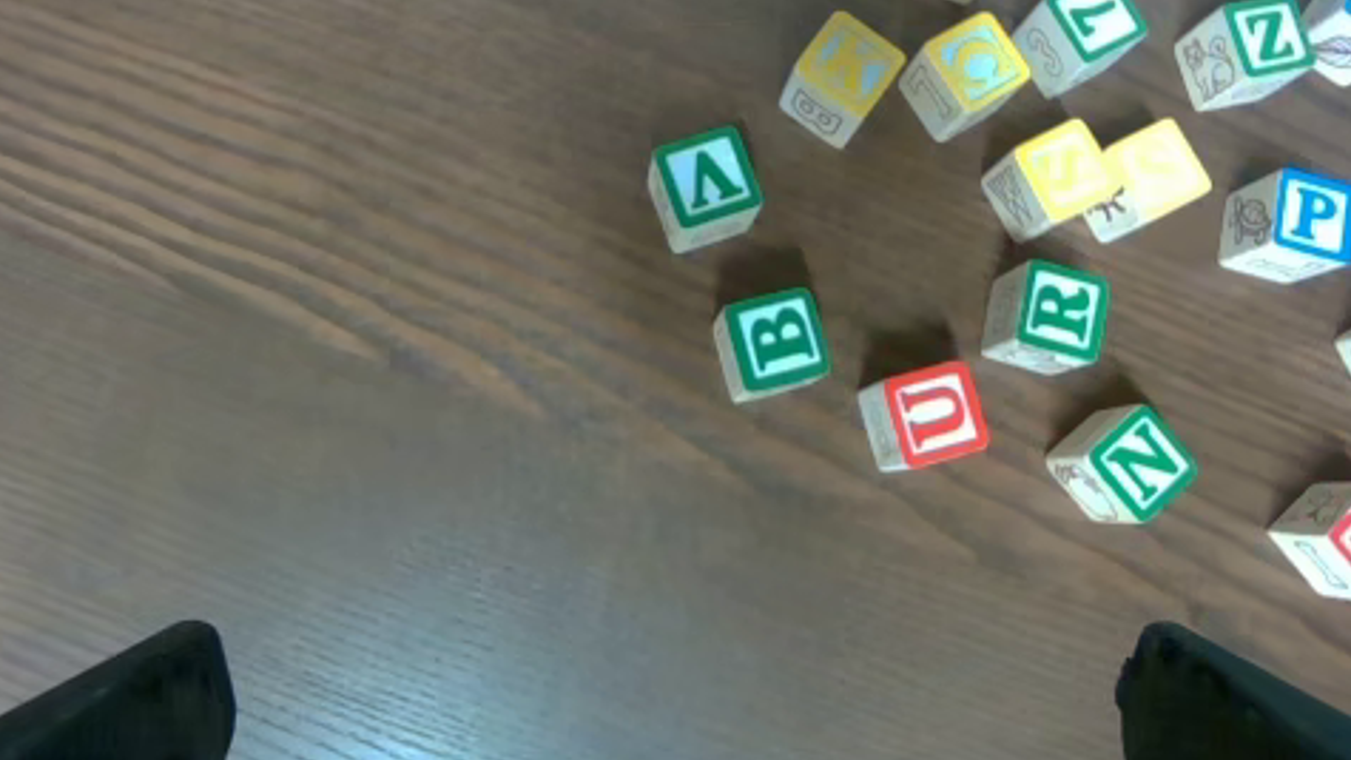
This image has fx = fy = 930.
What is the distance between the camera and the cube at x=1122, y=462 (mm)?
~305 millimetres
How wide is the cube at x=1122, y=462, so I know how far to open the claw (mm)?
~39 millimetres
